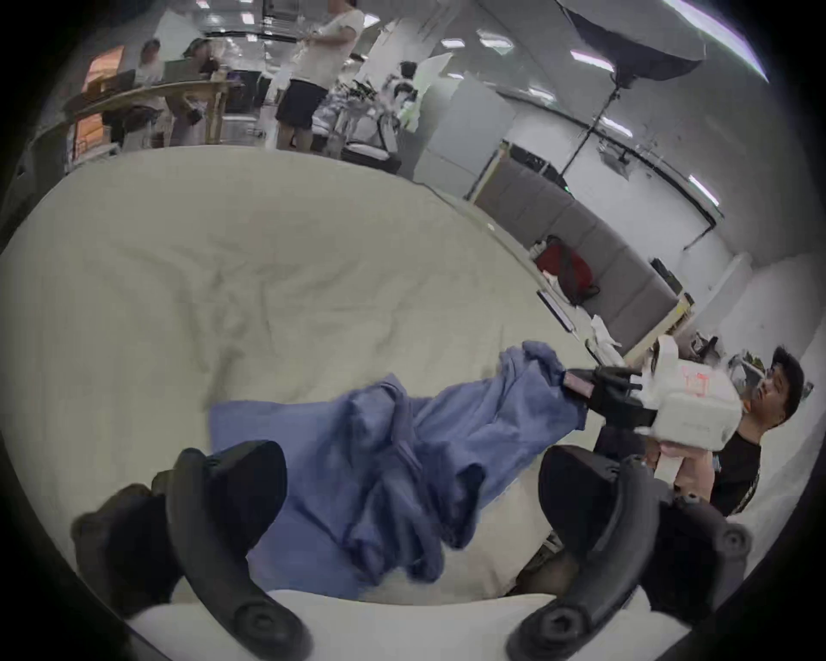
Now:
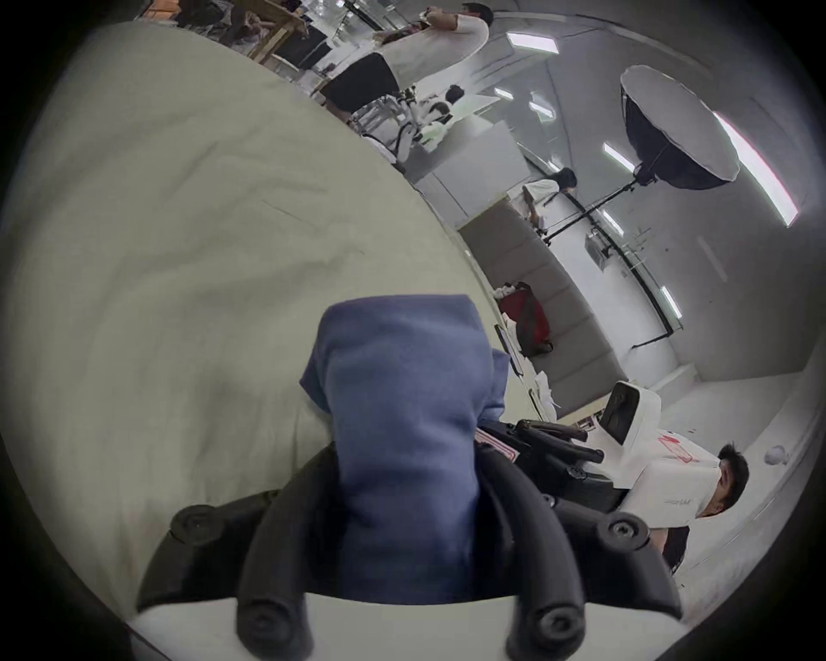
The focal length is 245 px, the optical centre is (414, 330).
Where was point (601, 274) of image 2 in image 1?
[627, 183]
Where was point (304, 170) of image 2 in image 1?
[331, 255]
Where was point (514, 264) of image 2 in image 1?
[537, 218]
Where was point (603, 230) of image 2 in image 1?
[611, 138]
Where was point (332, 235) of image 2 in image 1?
[380, 307]
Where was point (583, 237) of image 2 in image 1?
[596, 153]
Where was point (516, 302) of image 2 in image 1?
[552, 255]
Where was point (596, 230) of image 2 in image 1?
[605, 141]
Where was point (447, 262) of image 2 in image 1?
[474, 254]
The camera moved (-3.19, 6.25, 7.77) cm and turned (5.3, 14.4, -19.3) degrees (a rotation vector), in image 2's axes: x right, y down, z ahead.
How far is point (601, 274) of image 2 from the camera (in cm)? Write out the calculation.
In image 1: (627, 183)
Lens distortion: too large to triangulate
Depth ≈ 538.9 cm
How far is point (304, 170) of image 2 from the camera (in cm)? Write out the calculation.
In image 1: (331, 255)
Lens distortion: too large to triangulate
Depth ≈ 23.2 cm
